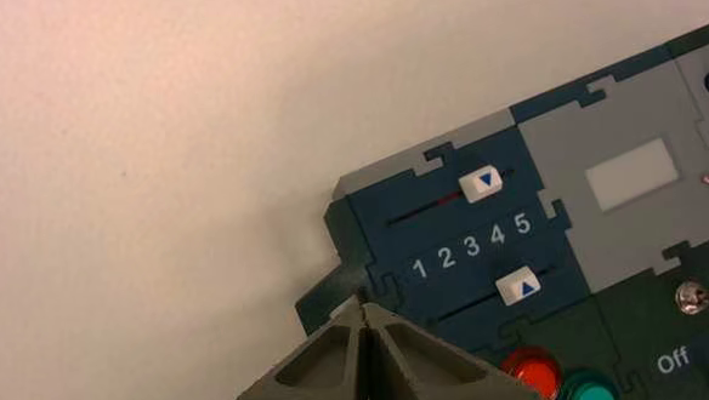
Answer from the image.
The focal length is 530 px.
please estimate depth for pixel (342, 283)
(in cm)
27 cm.
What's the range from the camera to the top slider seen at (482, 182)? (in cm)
27 cm.
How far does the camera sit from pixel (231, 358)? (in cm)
34 cm.
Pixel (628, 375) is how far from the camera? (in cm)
28 cm.
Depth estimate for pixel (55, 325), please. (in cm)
33 cm.
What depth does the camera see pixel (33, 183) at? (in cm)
34 cm.
